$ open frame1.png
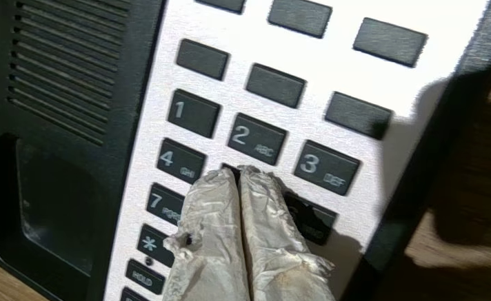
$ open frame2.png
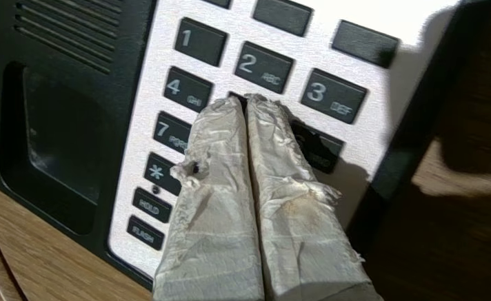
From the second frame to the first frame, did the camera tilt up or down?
up
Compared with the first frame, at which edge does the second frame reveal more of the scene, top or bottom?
bottom
